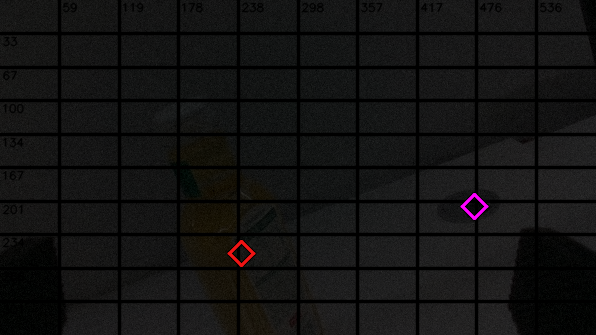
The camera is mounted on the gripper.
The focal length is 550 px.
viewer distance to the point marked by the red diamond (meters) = 0.347
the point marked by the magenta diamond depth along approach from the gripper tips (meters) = 0.351
